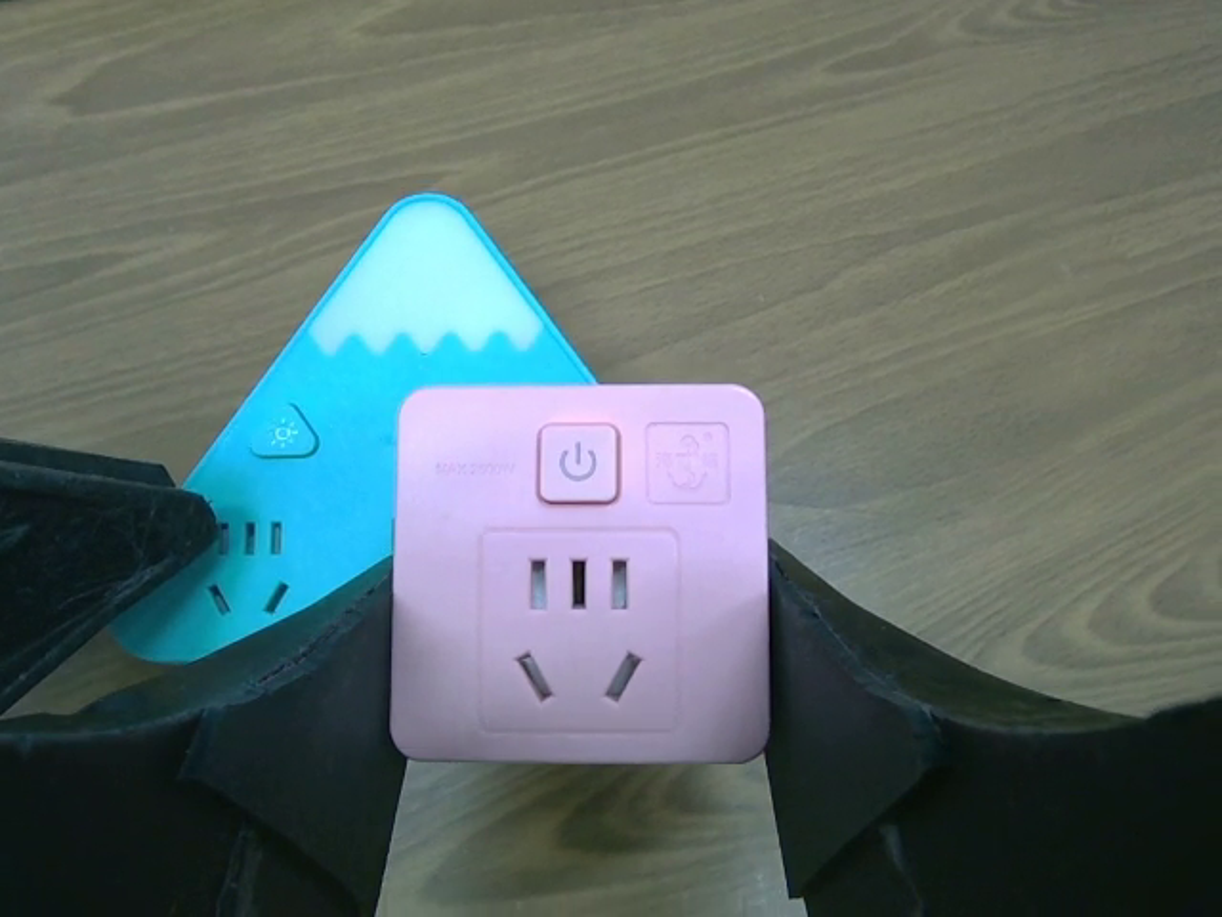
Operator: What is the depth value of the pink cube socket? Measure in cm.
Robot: 11.8 cm
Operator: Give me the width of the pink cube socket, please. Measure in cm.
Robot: 6.0 cm
